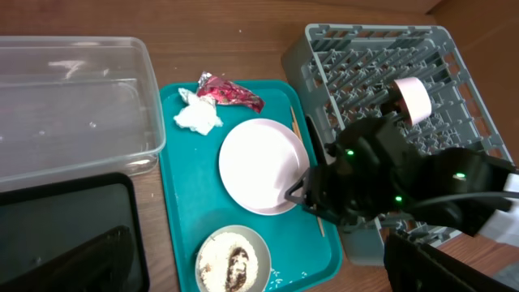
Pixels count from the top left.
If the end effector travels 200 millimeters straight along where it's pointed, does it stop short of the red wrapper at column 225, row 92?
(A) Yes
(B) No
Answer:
A
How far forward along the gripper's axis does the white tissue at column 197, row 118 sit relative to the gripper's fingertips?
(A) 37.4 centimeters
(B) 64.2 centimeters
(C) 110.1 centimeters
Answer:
A
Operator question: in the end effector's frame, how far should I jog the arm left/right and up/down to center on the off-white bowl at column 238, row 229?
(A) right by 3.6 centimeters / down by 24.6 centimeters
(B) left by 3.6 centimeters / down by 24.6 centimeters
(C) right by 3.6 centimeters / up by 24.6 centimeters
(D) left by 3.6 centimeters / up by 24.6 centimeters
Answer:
B
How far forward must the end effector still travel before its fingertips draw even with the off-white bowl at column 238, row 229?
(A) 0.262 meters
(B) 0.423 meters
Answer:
A
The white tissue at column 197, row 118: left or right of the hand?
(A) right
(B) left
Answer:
B
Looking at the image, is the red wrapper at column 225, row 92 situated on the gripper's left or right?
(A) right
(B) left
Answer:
B
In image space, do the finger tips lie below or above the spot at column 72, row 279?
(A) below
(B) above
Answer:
B
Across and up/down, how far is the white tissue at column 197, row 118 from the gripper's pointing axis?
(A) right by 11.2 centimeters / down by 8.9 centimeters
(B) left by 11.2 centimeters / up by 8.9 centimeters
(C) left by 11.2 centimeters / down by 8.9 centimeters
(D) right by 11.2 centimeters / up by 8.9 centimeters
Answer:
C
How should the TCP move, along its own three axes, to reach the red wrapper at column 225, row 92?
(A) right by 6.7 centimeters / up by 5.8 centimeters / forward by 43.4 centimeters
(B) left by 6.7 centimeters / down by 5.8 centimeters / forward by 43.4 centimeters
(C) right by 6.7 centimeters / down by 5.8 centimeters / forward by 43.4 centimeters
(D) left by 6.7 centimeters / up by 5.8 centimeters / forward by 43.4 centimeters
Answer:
B
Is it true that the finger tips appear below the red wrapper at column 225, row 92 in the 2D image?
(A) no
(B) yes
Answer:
B
